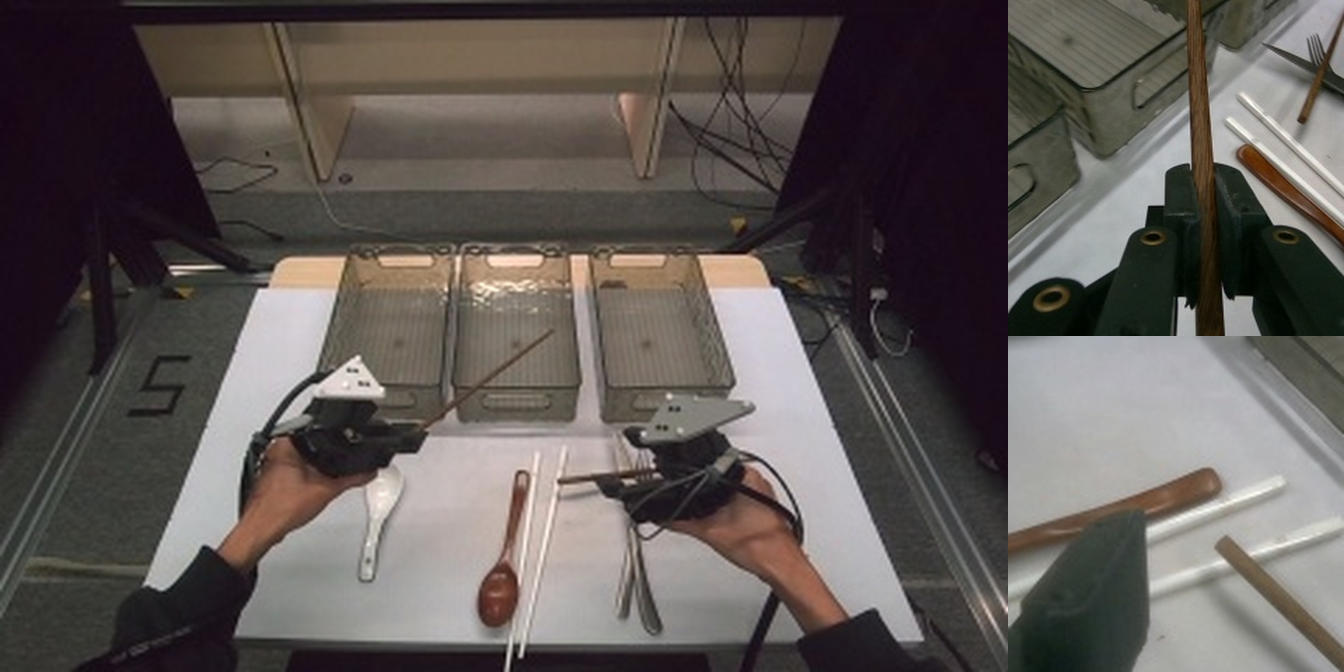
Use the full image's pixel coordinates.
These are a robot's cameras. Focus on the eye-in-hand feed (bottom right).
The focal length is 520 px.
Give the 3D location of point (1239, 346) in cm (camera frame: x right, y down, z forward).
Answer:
(3.8, -9.2, 30.4)

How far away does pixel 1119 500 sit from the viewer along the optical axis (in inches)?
9.61

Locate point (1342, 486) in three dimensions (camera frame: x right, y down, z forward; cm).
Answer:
(8.2, -0.9, 24.9)

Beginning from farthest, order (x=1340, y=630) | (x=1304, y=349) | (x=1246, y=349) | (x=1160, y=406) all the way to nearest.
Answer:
(x=1246, y=349) > (x=1160, y=406) > (x=1304, y=349) > (x=1340, y=630)

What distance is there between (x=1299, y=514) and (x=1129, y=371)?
0.418 feet

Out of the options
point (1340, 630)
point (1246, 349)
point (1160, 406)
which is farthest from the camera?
point (1246, 349)

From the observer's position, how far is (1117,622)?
0.084 meters

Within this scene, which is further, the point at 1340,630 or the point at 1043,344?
the point at 1043,344

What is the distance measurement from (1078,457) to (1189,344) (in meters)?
0.099

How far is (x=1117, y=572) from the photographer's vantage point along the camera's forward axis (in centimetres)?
8.4

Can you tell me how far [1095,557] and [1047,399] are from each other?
0.218 metres

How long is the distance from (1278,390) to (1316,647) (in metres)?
0.152

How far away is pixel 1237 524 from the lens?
0.787 feet

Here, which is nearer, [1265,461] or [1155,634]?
[1155,634]

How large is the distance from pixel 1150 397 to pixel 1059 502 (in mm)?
78

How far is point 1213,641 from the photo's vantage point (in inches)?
8.30

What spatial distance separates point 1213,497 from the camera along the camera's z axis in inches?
9.73

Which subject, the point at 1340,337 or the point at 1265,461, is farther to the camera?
the point at 1265,461

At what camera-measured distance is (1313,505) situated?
0.244m

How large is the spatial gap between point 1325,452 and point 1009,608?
0.165 meters

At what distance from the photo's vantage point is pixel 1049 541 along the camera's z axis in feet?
0.757

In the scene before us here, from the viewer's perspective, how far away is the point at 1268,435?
0.268m

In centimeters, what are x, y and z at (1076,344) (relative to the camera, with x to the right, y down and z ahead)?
(-5.6, -9.1, 30.9)
